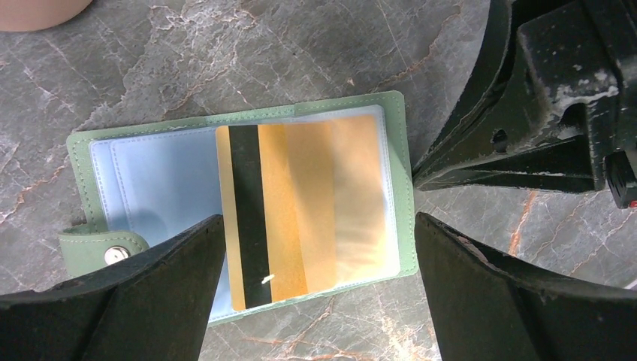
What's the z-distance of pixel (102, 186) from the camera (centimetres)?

Roughly 14.8 centimetres

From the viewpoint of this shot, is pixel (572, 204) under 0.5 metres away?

Yes

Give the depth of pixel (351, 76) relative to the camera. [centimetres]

Roughly 17.1 centimetres

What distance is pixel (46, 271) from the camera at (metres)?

Roughly 0.147 metres

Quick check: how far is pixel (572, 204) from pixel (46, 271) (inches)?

Roughly 12.1 inches

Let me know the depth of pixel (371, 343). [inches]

Roughly 7.7 inches

